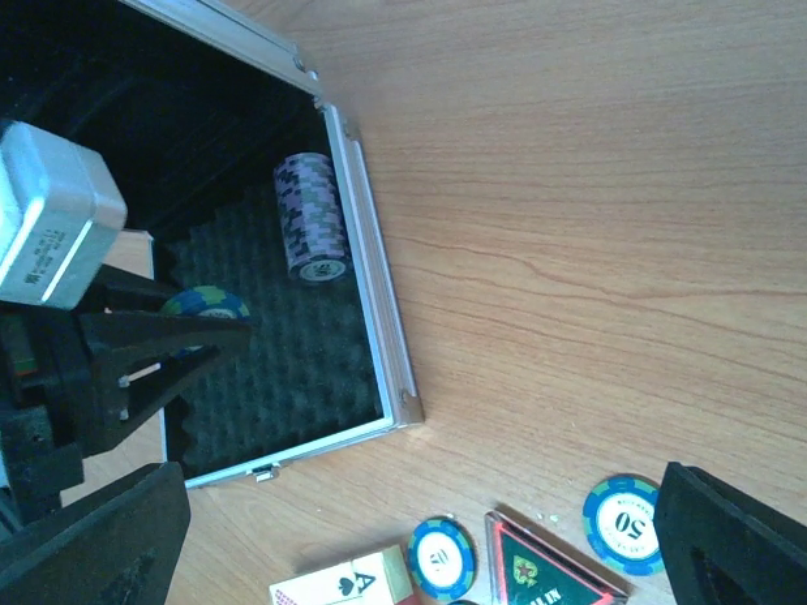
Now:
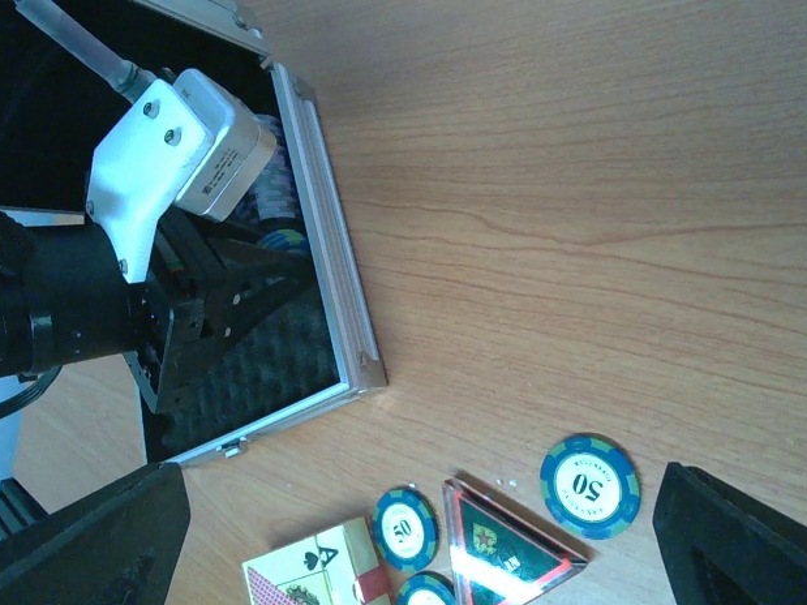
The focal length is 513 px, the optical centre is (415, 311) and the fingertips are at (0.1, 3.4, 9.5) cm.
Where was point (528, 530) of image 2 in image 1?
[569, 564]
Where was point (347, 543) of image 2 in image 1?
[385, 570]
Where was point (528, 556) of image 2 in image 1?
[569, 589]
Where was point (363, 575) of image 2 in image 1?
[400, 602]
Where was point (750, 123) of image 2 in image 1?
[792, 199]
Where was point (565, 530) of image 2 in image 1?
[605, 565]
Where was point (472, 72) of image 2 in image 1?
[524, 127]
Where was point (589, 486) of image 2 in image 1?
[631, 524]
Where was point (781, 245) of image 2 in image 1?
out of view
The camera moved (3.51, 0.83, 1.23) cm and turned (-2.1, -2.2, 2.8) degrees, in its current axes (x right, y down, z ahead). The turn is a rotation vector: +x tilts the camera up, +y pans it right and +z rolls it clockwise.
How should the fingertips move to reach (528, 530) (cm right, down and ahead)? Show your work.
Same point in image 1: (569, 564)
Lens distortion: small
With the camera's turn undone = (569, 564) rotated by (2.1, 2.2, -2.8) degrees = (600, 536)
Disparity in x = 600 − 528 = 72 px
Pixels from centre = 600 − 415 = 185 px
Depth = (focal length × move right − pixels from centre × move ahead) / disparity = (513 × 3.51 − 185 × 1.23) / 72 = (1800.63 − 227.55) / 72 = 1573.08 / 72 = 21.8 cm
Right of the camera = (x − centre x) × depth / focal length = (528 − 415) × 21.8 / 513 = 4.8 cm
Down from the camera = (y − centre y) × depth / focal length = (530 − 311) × 21.8 / 513 = 9.3 cm
From the fingertips = (right, down, depth) − fingertips = (4.8, 9.3, 21.8) − (0.1, 3.4, 9.5) = (4.7, 5.9, 12.3) cm
If I closed now, would that point be between the fingertips? no
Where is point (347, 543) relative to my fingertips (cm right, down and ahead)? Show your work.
Same point in image 1: (385, 570)
Lens distortion: small
With the camera's turn undone = (385, 570) rotated by (2.1, 2.2, -2.8) degrees = (417, 547)
Disparity in x = 417 − 347 = 70 px
Pixels from centre = 417 − 415 = 2 px
Depth = (focal length × move right − pixels from centre × move ahead) / disparity = (513 × 3.51 − 2 × 1.23) / 70 = (1800.63 − 2.46) / 70 = 1798.17 / 70 = 25.7 cm
Right of the camera = (x − centre x) × depth / focal length = (347 − 415) × 25.7 / 513 = -3.4 cm
Down from the camera = (y − centre y) × depth / focal length = (543 − 311) × 25.7 / 513 = 11.6 cm
From the fingertips = (right, down, depth) − fingertips = (-3.4, 11.6, 25.7) − (0.1, 3.4, 9.5) = (-3.5, 8.2, 16.2) cm
If I closed now, would that point be between the fingertips? no
